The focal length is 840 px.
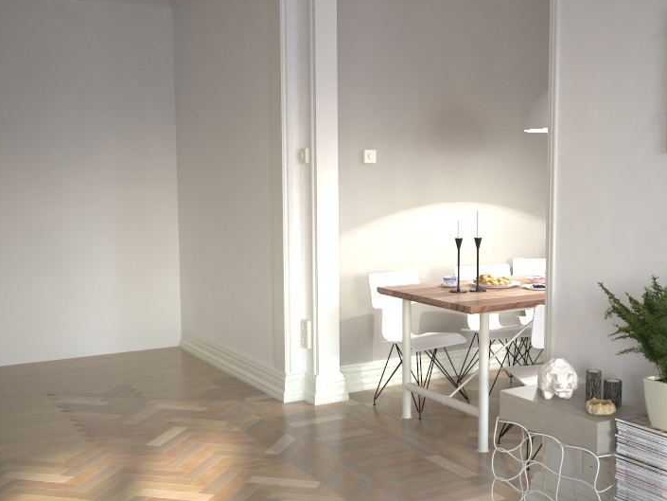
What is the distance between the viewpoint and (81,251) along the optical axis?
6456 millimetres

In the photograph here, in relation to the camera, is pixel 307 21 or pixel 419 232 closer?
pixel 307 21

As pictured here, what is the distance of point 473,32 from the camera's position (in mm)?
5615

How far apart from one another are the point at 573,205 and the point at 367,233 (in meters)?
2.32

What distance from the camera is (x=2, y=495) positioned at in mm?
3700

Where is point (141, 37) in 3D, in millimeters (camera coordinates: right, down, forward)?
(-1464, -1629, 6550)

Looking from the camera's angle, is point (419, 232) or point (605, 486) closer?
point (605, 486)

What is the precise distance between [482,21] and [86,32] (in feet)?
9.57

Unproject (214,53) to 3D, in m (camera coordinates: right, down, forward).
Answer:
(-0.83, -1.37, 5.92)

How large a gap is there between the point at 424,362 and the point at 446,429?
1.11m

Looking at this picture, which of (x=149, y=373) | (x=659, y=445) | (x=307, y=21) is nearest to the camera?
(x=659, y=445)

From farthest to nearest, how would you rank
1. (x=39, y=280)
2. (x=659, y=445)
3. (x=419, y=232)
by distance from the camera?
(x=39, y=280)
(x=419, y=232)
(x=659, y=445)

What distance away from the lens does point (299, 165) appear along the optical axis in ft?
16.6

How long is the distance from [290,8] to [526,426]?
3.03 meters

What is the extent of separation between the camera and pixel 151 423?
472 centimetres

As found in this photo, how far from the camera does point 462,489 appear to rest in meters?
3.64

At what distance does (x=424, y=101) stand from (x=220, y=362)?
2307 millimetres

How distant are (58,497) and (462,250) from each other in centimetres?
309

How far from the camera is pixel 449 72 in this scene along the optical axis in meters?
5.55

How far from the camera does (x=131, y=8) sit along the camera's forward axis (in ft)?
21.3

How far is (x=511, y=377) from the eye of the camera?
550 cm

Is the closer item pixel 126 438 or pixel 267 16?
pixel 126 438

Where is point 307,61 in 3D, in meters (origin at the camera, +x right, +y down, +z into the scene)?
(-0.15, -1.11, 4.98)
